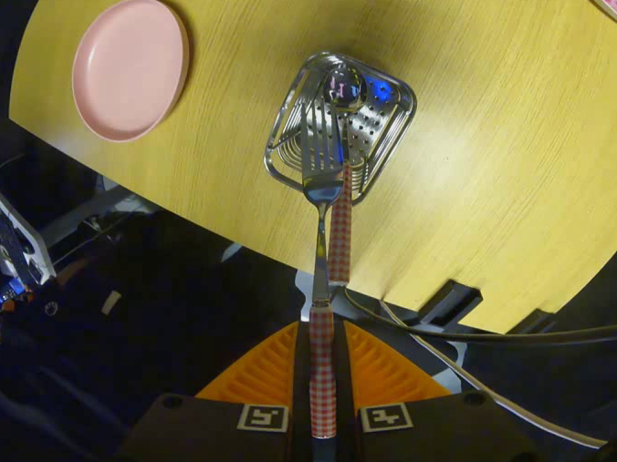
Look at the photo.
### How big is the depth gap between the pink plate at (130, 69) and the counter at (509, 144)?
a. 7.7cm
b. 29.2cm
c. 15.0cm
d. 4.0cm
d

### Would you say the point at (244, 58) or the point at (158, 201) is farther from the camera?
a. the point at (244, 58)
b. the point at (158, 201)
b

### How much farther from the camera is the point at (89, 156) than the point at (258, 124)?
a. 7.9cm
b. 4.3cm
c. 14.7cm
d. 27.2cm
a

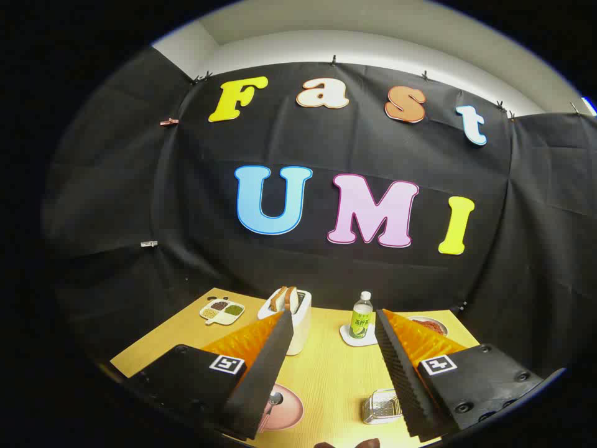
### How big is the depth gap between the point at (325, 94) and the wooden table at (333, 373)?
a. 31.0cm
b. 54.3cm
a

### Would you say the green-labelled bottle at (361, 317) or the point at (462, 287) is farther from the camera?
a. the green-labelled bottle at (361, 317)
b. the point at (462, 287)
b

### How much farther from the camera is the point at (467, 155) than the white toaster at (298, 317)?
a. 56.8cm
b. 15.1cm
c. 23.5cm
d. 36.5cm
b

